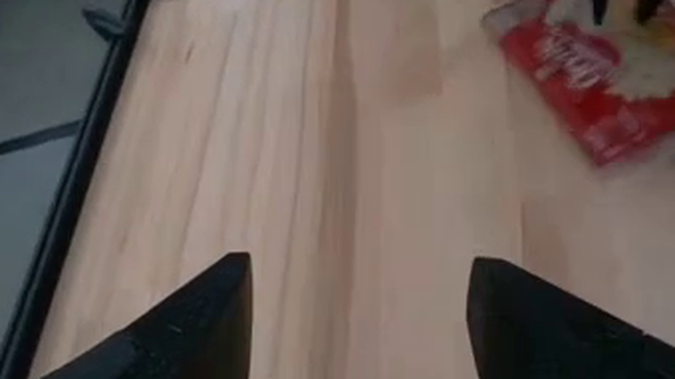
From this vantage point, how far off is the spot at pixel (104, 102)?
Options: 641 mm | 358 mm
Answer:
641 mm
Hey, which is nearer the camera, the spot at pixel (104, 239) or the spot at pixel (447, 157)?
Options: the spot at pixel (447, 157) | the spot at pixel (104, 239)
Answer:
the spot at pixel (447, 157)
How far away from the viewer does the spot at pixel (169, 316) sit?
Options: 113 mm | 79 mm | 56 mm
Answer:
79 mm
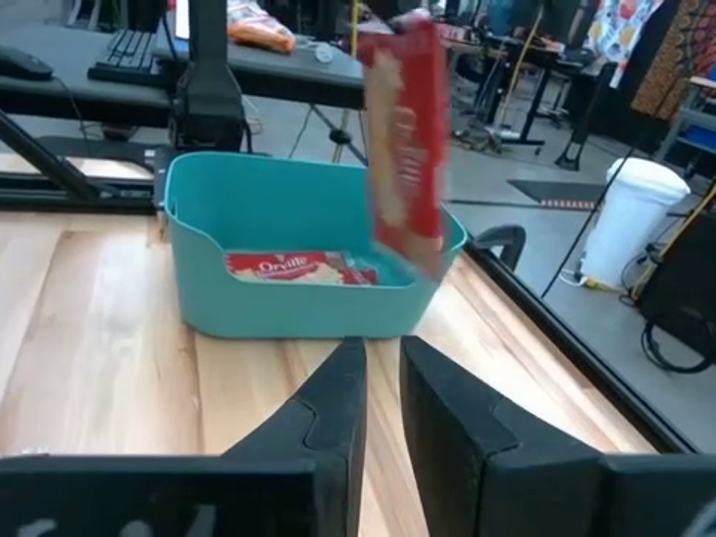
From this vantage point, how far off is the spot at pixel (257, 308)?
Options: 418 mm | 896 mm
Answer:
418 mm
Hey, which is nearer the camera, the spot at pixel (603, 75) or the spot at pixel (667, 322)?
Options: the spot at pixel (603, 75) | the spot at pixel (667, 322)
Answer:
the spot at pixel (667, 322)
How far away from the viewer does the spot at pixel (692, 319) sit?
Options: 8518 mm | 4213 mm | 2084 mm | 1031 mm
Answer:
2084 mm
